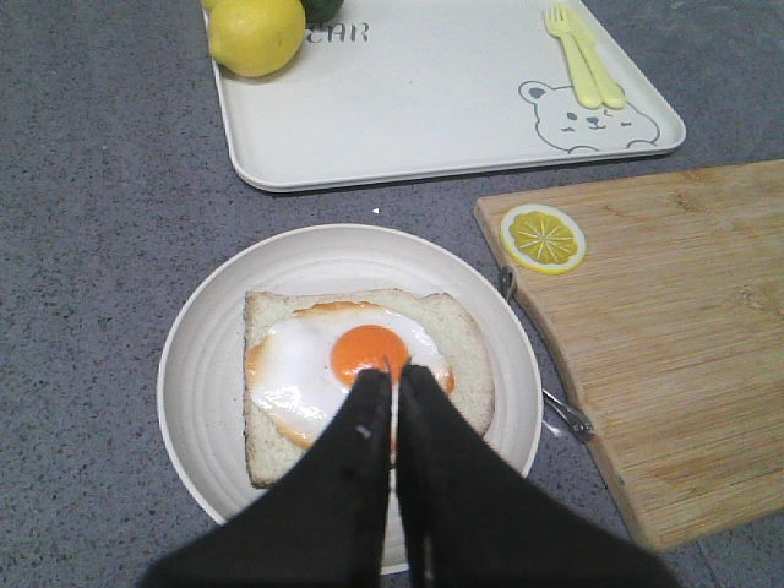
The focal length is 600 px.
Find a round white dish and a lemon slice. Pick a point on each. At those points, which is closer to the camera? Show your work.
Round white dish: at (210, 355), depth ≈ 33.0 cm
Lemon slice: at (542, 239), depth ≈ 39.8 cm
Depths: 33.0 < 39.8
Closer: round white dish
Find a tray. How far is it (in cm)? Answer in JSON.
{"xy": [417, 116], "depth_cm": 48.6}
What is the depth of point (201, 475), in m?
0.281
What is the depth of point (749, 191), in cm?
46.5
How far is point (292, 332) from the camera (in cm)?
32.3
